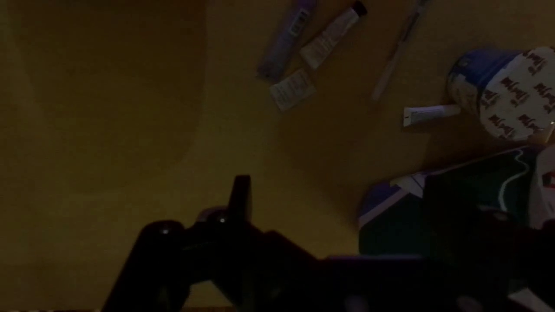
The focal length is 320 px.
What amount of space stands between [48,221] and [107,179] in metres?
0.103

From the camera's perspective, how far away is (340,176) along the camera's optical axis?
16.64 inches

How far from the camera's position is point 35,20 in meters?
0.316

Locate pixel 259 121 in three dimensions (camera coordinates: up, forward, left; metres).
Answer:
(0.043, 0.381, 0.023)

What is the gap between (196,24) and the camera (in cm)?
33.0

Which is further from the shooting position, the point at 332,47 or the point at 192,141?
the point at 192,141

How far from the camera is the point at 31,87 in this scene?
34.4 centimetres

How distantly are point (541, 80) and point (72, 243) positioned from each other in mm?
566

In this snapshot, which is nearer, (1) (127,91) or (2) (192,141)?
(1) (127,91)

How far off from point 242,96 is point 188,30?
3.48 inches

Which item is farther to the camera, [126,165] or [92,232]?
[92,232]

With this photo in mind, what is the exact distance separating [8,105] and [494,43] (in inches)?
21.55

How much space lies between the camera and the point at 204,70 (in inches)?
13.81

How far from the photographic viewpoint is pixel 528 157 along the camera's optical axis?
34.2 centimetres

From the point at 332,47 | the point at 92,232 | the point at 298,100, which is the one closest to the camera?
the point at 332,47

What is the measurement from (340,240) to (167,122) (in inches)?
11.50

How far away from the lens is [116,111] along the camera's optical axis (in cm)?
36.2

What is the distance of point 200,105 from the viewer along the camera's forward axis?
0.367m

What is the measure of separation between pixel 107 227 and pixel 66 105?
16.6 cm

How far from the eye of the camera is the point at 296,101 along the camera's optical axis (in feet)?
1.222

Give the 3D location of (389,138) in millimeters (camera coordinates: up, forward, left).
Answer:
(23, 405, -140)

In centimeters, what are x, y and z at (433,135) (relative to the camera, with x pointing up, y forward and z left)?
(2.7, 40.8, -19.7)

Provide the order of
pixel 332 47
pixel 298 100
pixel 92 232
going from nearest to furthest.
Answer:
1. pixel 332 47
2. pixel 298 100
3. pixel 92 232
